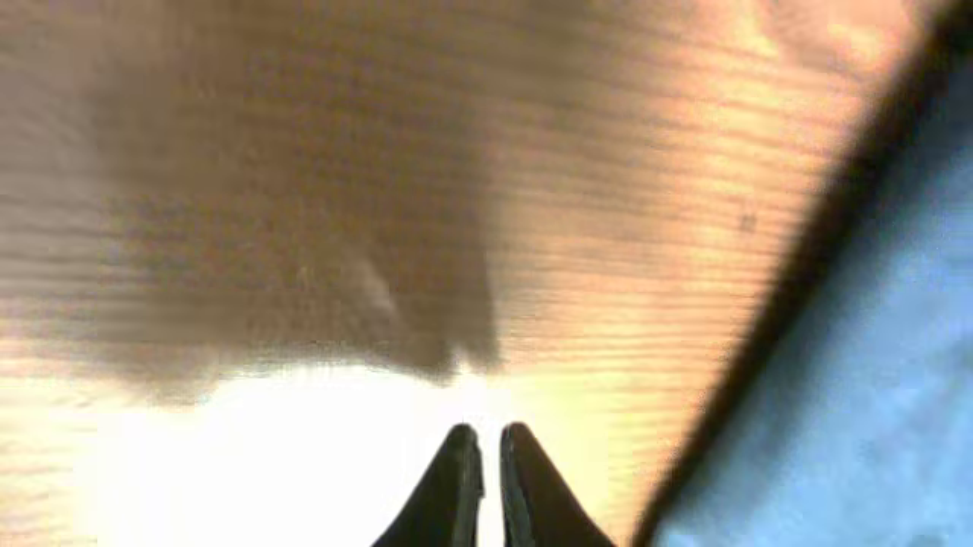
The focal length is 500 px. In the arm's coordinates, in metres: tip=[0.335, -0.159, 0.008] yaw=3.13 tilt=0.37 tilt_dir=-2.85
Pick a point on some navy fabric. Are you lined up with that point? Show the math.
Navy fabric: pixel (836, 468)
Going straight down, the gripper lands at: (455, 393)
Gap right in the picture ≈ 0.122 m
Gap up in the picture ≈ -0.047 m
Picture right, in the arm's axes = (cos(yaw), sin(yaw)) = (cos(3.13), sin(3.13)) = (-1.000, 0.012)
Picture up, in the arm's axes = (-sin(yaw), cos(yaw)) = (-0.012, -1.000)
Move = gap right × picture right + gap up × picture up = 0.122 × (-1.000, 0.012) + (-0.047) × (-0.012, -1.000) = (-0.121, 0.048) m
Target = tip + move = (0.335, -0.159) + (-0.121, 0.048) = (0.214, -0.111) m
Distance to move = √((-0.121)² + 0.048²) = 0.130 m
Lined up (within 0.02 m)? 0.130 ≥ 0.02, so no
